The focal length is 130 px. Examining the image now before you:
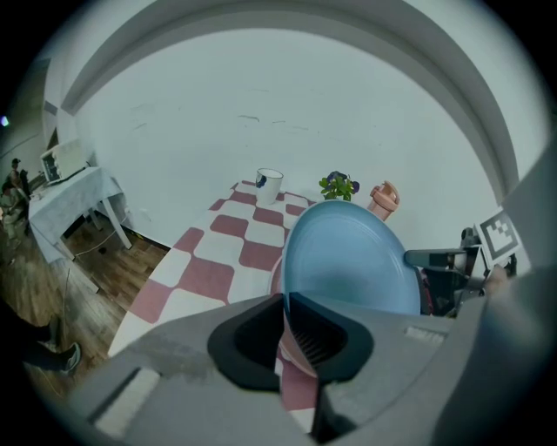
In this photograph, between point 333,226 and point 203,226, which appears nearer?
point 333,226

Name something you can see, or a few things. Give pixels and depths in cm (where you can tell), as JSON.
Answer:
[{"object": "blue plate", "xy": [352, 262], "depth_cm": 17.1}, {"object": "pink plate", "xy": [275, 280]}]

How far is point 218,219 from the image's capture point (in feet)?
0.965

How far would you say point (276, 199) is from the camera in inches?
17.10

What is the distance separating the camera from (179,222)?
0.679 metres

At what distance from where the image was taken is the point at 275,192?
0.374 metres

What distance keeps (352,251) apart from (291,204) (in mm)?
291

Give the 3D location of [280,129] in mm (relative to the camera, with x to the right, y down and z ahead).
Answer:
(-2, -315, 374)

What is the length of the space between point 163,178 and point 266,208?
0.607m

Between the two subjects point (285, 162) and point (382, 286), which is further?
point (285, 162)

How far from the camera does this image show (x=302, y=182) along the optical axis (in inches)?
18.59

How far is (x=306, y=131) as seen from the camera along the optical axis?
1.214 feet

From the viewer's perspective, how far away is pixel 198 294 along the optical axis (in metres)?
0.166

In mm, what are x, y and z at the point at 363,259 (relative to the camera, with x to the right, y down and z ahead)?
(125, 51, 177)

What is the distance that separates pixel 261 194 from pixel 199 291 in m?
0.283

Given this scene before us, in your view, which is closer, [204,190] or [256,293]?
[256,293]

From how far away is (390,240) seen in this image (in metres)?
0.187

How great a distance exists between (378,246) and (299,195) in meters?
0.361
